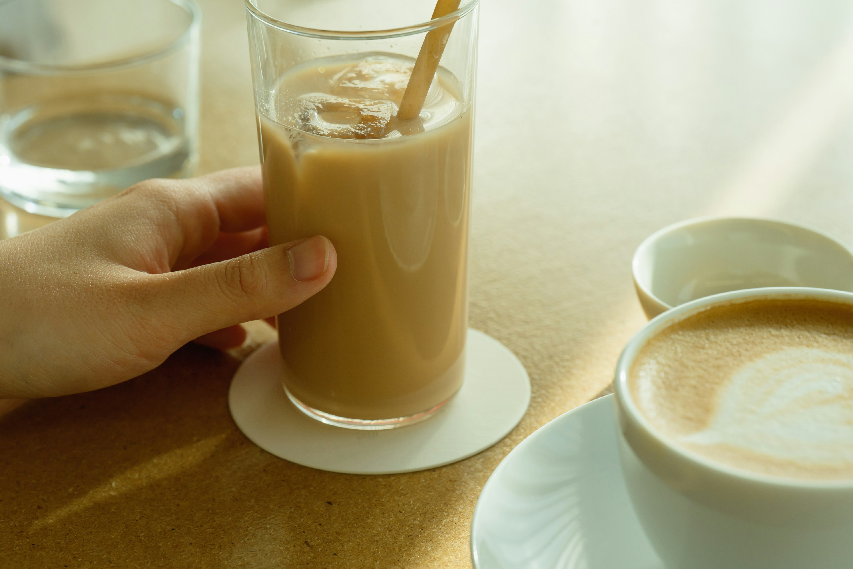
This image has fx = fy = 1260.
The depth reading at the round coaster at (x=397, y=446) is 15.9in.
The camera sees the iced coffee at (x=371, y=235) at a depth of 14.8in.
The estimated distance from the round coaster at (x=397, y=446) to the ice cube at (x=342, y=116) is 4.3in.
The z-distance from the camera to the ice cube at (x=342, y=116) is 14.5in.
